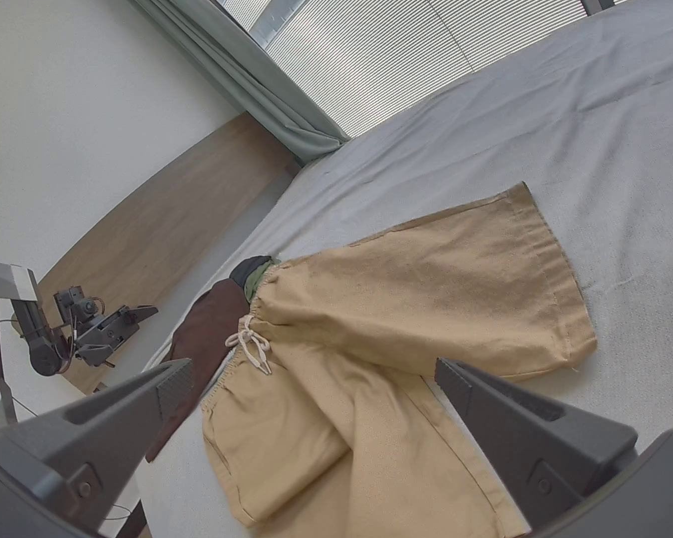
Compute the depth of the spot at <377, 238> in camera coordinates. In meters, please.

0.410 meters.

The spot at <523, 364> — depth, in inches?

6.2 inches.

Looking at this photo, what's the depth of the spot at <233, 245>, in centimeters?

108.9 centimeters.

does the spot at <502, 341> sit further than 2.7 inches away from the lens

Yep.

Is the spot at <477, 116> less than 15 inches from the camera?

Nope.

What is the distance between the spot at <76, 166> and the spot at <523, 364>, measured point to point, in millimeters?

1341 millimeters.

